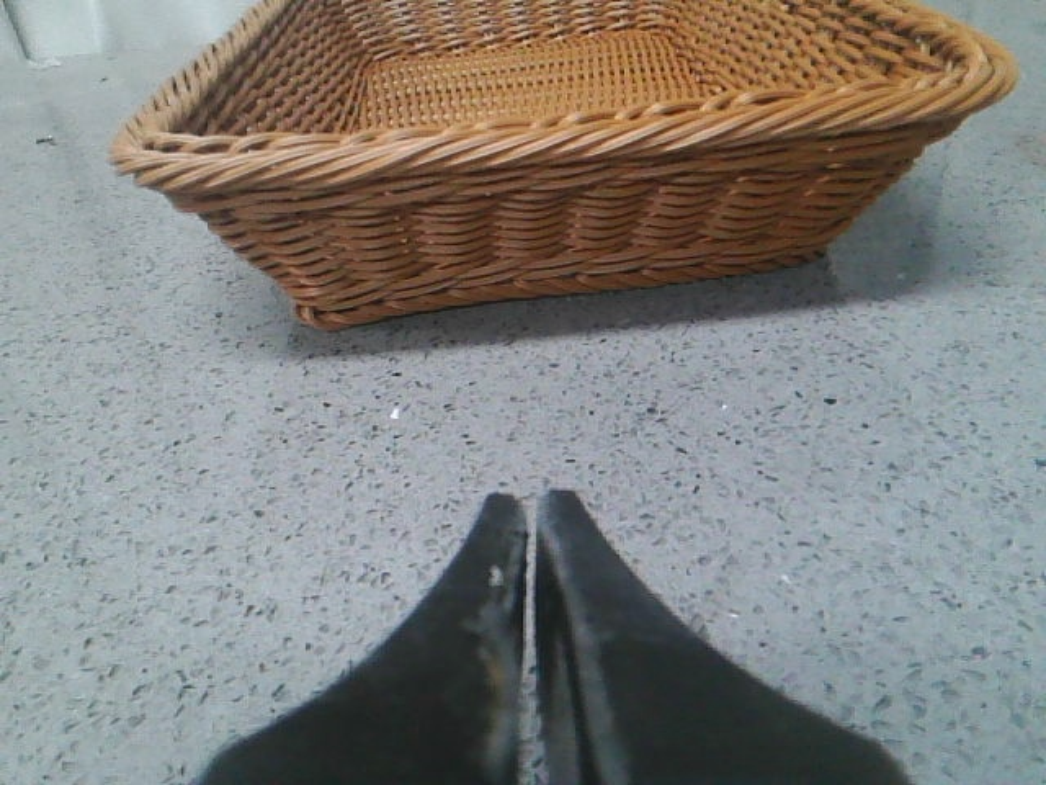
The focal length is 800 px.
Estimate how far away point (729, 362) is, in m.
0.224
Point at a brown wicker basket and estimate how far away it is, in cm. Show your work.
Position in the image: (556, 179)
Endpoints: (111, 165), (912, 165)
Span in the image = 912 - 111 = 801 px
Actual span ≈ 21.2 cm
Depth = focal length * actual span / span in the image = 800 * 21.2 / 801 = 21.2 cm
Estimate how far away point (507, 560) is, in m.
0.089
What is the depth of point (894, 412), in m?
0.201
